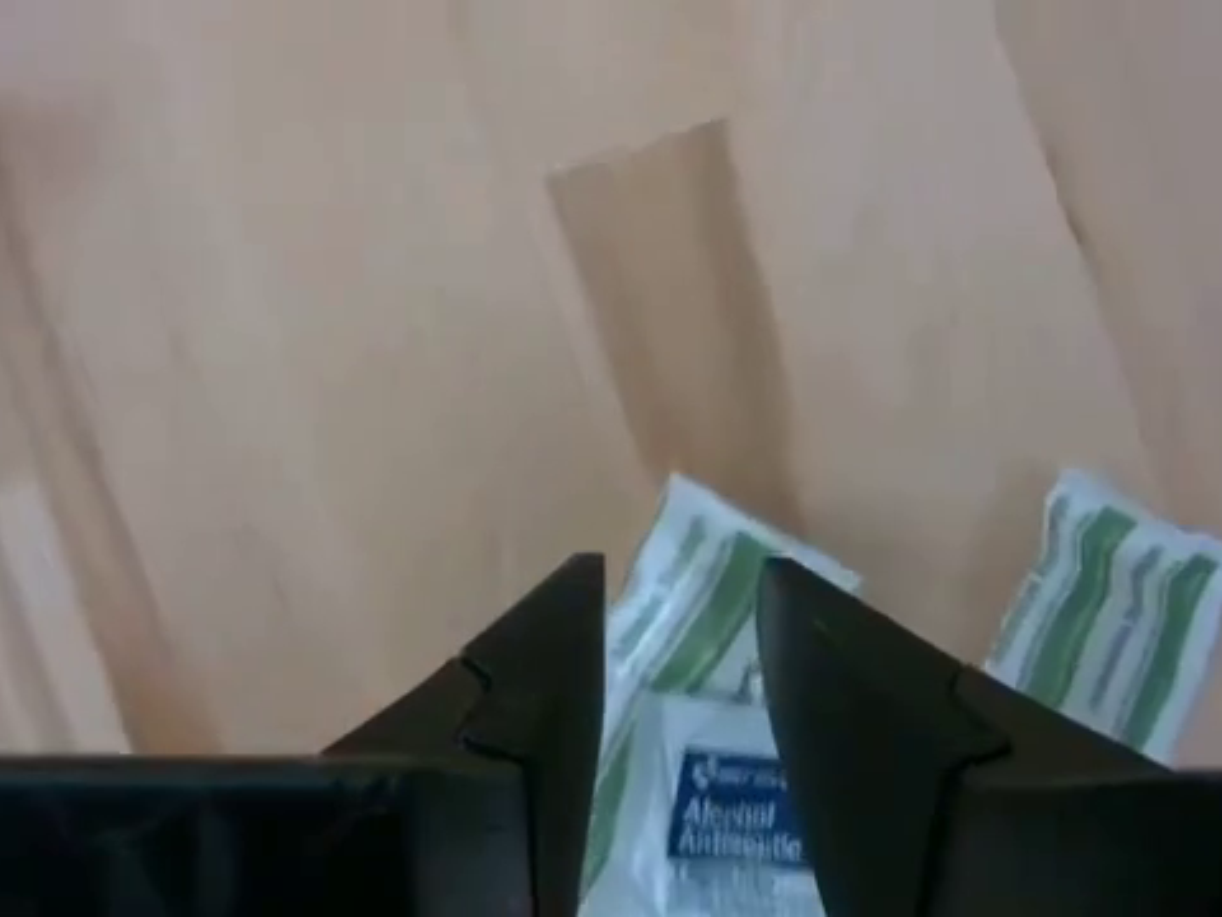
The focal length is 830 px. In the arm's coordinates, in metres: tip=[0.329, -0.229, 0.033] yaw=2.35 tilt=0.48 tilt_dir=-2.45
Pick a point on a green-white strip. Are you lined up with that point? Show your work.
Green-white strip: pixel (691, 566)
Going straight down, the gripper lands at: (670, 602)
Gap right in the picture ≈ 0.004 m
Gap up in the picture ≈ 0.006 m
Picture right, in the arm's axes = (cos(yaw), sin(yaw)) = (cos(2.35), sin(2.35)) = (-0.703, 0.711)
Picture up, in the arm's axes = (-sin(yaw), cos(yaw)) = (-0.711, -0.703)
Move = gap right * picture right + gap up * picture up = 0.004 * (-0.703, 0.711) + 0.006 * (-0.711, -0.703) = (-0.007, -0.001) m
New position = tip + move = (0.329, -0.229) + (-0.007, -0.001) = (0.322, -0.230) m
Distance to move = sqrt((-0.007)^2 + (-0.001)^2) = 0.007 m
Lined up (within 0.02 m)? 0.007 < 0.02, so yes
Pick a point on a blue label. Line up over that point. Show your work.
Blue label: pixel (729, 803)
Going straight down, the gripper lands at: (670, 602)
Gap right in the picture ≈ 0.010 m
Gap up in the picture ≈ -0.032 m
Picture right, in the arm's axes = (cos(yaw), sin(yaw)) = (cos(2.35), sin(2.35)) = (-0.703, 0.711)
Picture up, in the arm's axes = (-sin(yaw), cos(yaw)) = (-0.711, -0.703)
Move = gap right * picture right + gap up * picture up = 0.010 * (-0.703, 0.711) + (-0.032) * (-0.711, -0.703) = (0.016, 0.030) m
New position = tip + move = (0.329, -0.229) + (0.016, 0.030) = (0.345, -0.199) m
Distance to move = sqrt(0.016^2 + 0.030^2) = 0.034 m
Lined up before moving (within 0.02 m)? 0.034 >= 0.02, so no
